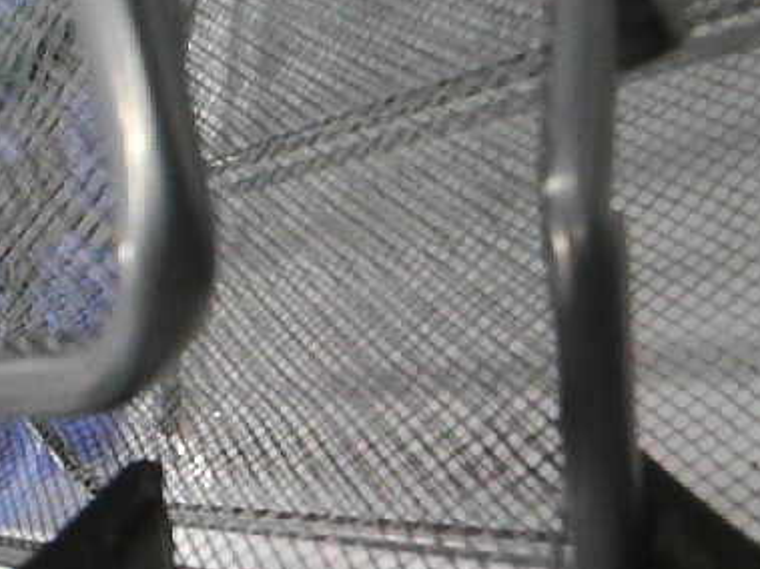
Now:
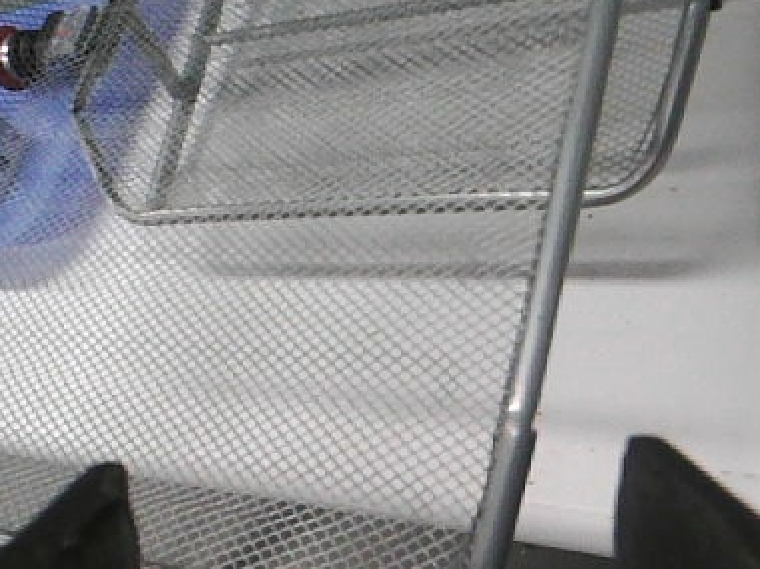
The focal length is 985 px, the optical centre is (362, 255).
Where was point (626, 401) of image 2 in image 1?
out of view
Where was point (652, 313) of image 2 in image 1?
out of view
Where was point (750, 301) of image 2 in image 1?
out of view
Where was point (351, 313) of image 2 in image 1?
out of view
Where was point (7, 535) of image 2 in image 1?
on the gripper
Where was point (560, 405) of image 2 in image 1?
out of view
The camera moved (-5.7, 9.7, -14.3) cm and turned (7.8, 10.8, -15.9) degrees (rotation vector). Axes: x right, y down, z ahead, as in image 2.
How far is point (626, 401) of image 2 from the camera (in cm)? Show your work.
Match in image 1: out of view, so can't triangulate
Estimated depth ≈ 30.8 cm
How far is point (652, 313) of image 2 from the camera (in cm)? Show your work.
Match in image 1: out of view, so can't triangulate
Estimated depth ≈ 31.7 cm
